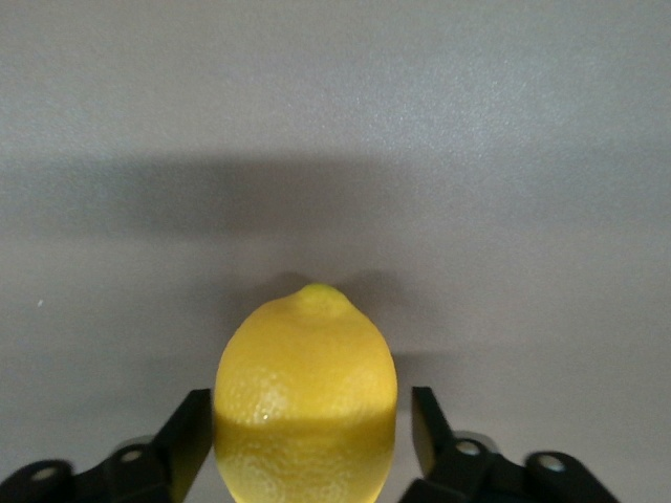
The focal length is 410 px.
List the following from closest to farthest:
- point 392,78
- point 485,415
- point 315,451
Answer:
point 315,451 → point 392,78 → point 485,415

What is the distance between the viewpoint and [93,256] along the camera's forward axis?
0.553ft

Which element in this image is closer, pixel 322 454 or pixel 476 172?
pixel 322 454

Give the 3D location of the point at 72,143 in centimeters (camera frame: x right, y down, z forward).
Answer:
(-10.4, -4.3, 15.8)

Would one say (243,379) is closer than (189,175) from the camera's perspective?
Yes

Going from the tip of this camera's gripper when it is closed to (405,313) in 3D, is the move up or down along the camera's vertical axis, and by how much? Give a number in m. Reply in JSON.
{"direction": "up", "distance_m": 0.034}

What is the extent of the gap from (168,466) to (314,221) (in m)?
0.097

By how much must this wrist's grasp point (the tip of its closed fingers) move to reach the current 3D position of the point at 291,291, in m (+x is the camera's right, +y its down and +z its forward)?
(-0.009, -0.043, 0.008)

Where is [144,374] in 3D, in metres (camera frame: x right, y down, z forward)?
(-0.087, 0.055, 0.181)

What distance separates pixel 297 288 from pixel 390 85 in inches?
3.48

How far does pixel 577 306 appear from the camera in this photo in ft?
0.564

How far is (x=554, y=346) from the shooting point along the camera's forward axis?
17.6cm

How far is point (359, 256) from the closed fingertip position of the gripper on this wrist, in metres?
0.062

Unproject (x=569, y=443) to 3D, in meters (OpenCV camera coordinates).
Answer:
(0.108, 0.089, 0.188)

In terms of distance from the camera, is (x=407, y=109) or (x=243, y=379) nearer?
(x=243, y=379)

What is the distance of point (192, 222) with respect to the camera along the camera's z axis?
0.165 metres

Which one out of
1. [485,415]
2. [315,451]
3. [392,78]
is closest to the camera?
[315,451]

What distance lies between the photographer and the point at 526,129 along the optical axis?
15.5 centimetres

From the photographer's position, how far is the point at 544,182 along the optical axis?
16.0cm

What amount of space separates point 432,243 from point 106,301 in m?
0.141

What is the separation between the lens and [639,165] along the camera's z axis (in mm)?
158

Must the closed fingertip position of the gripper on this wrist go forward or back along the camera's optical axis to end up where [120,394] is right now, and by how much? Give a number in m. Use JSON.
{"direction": "forward", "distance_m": 0.020}

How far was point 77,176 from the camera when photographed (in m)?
0.161

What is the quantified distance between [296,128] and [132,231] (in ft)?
0.260

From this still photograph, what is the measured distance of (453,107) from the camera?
0.504ft

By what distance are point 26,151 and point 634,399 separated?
0.280 metres

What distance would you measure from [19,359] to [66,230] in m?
0.067
